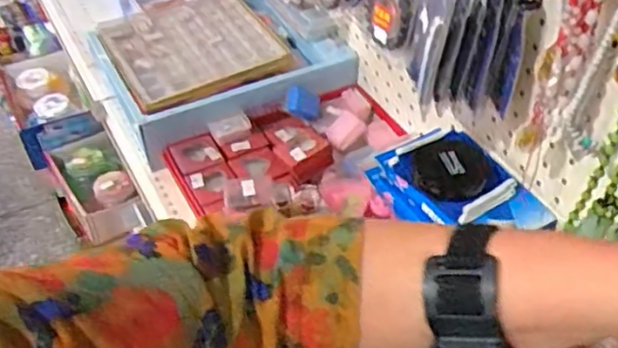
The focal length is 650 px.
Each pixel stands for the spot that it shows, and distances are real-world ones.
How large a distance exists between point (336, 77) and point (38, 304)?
59.5 centimetres

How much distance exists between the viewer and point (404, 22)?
1.940 ft

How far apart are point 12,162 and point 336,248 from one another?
1860mm

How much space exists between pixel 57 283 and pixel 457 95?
39.5 cm

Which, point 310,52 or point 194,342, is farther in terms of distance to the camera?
point 310,52

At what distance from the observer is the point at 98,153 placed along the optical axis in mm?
1160

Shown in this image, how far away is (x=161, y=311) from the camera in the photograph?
0.984 ft

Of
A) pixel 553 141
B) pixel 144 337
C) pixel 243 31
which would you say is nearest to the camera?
pixel 144 337

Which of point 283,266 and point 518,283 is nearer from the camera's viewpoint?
point 518,283

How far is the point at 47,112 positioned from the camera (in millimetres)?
1183

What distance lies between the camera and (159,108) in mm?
732

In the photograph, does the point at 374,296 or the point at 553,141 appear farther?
the point at 553,141

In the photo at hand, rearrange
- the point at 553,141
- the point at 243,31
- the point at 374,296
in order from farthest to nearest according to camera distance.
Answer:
the point at 243,31 > the point at 553,141 > the point at 374,296

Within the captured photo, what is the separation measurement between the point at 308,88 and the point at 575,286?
566mm

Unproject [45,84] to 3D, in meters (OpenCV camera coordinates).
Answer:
(-0.480, -0.164, 1.227)

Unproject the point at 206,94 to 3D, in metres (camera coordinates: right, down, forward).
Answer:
(-0.117, -0.091, 0.755)

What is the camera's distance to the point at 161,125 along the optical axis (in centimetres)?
73.6

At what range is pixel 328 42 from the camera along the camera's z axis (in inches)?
32.87

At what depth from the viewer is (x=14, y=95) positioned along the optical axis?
1.232 m

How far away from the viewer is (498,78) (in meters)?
0.558

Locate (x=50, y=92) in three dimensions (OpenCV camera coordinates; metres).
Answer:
(-0.464, -0.148, 1.209)

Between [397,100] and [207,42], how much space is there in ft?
0.791

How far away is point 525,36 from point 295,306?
330mm
